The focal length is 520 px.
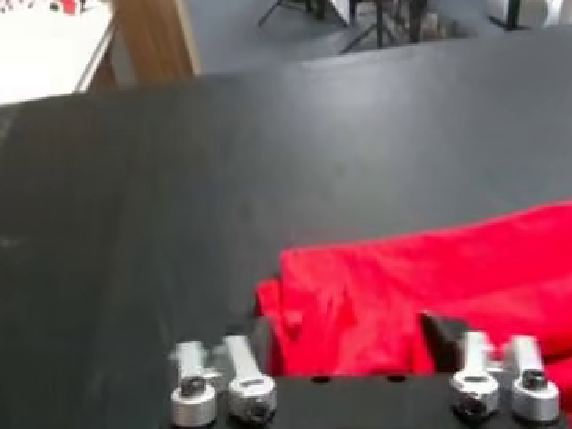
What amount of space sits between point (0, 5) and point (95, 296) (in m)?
0.77

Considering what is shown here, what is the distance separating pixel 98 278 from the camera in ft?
1.19

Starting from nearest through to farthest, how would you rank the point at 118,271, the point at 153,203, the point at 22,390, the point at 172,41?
the point at 22,390 → the point at 118,271 → the point at 153,203 → the point at 172,41

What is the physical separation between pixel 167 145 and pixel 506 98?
0.34 metres

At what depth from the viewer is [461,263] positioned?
30.3cm

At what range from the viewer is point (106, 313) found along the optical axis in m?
0.34

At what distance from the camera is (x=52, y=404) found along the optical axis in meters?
0.29

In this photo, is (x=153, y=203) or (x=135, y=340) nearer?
(x=135, y=340)

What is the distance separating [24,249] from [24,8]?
63.8 centimetres

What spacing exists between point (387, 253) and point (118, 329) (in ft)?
0.56

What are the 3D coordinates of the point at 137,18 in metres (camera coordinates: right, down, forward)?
(-0.322, -0.428, 1.142)

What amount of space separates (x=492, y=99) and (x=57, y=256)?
413 millimetres

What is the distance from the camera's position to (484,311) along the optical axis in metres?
0.27

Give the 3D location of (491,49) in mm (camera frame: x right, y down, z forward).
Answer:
(244, -196, 591)

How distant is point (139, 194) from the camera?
1.439 feet

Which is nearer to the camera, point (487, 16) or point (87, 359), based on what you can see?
point (87, 359)

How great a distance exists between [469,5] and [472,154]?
10.647 feet

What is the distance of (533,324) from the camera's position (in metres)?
0.26

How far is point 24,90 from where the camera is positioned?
2.244 ft

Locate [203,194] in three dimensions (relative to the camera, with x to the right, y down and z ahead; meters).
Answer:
(-0.066, -0.017, 0.428)

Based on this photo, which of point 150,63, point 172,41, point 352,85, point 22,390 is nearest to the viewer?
point 22,390

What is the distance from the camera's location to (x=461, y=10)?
315.4 centimetres

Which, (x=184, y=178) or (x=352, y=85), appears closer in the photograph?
(x=184, y=178)
